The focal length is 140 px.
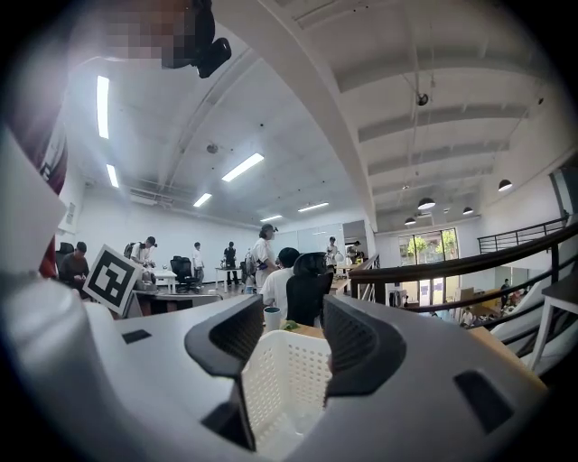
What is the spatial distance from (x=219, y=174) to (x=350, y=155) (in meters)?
3.922

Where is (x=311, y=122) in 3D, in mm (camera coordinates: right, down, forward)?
(342, -2169, 2307)

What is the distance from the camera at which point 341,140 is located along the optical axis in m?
1.114

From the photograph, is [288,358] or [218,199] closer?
[288,358]

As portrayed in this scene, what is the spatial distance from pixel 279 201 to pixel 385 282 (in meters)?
5.774

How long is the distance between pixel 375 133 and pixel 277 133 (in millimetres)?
2137

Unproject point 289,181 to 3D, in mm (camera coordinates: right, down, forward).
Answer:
(-151, -1684, 4529)

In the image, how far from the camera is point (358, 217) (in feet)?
16.250

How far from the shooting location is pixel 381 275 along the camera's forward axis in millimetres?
667

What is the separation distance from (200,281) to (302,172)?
534.7cm

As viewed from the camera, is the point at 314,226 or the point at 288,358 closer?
the point at 288,358

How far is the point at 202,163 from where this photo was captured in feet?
10.390

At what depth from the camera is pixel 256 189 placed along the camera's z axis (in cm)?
486.9

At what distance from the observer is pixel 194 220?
5.123 metres

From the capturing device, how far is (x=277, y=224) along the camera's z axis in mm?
7035

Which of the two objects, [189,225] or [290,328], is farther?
[189,225]

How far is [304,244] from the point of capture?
5.993 meters
